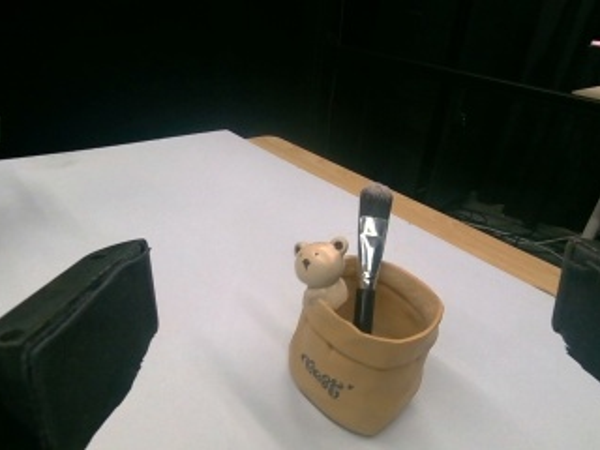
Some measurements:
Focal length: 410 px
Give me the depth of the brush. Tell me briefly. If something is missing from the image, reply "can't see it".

Relative to the camera, the brush sits at a depth of 9.9 inches.

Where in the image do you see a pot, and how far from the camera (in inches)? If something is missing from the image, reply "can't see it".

366,370, 8.2 inches

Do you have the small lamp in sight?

no

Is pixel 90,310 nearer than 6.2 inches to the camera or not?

yes

